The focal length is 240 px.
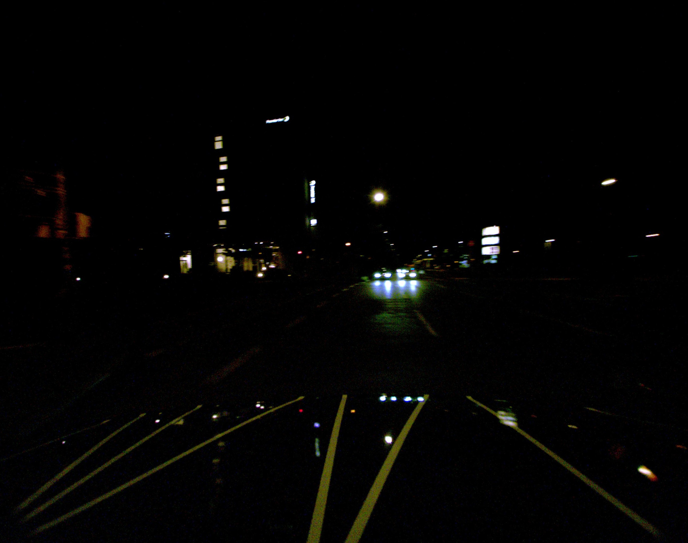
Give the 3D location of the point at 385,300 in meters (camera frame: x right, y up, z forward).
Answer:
(1.92, -1.23, 11.62)

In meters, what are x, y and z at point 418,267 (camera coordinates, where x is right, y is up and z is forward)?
(22.44, 2.03, 74.15)

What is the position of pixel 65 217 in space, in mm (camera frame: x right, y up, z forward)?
(-6167, 1256, 5318)

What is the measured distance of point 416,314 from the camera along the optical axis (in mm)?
8157

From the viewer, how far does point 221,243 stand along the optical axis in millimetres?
30087

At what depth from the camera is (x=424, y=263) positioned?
5666cm

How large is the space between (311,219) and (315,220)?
3.55 feet

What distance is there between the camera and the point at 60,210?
17.2ft

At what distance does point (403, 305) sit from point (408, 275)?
22653mm

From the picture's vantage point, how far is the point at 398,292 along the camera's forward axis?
1457 centimetres

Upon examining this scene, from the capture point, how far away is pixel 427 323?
6835 mm

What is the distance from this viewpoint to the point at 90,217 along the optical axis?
24.7 meters

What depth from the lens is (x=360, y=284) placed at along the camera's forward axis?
2305 centimetres

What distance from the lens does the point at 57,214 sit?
5.19 m

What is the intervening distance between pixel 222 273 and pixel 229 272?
16.7 ft
